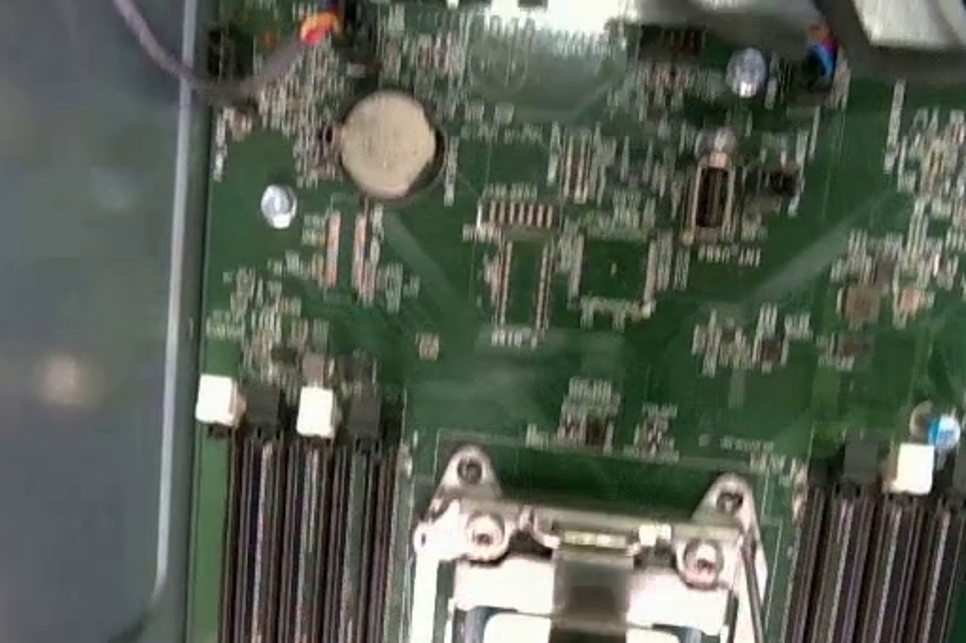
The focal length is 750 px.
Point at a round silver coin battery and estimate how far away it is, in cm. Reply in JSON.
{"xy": [390, 146], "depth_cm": 15.1}
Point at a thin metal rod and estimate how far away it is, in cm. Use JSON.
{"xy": [759, 623], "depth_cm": 16.1}
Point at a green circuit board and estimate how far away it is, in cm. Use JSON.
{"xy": [592, 273], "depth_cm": 15.7}
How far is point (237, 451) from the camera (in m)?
0.163
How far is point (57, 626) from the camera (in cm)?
13.2
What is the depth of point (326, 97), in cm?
15.7
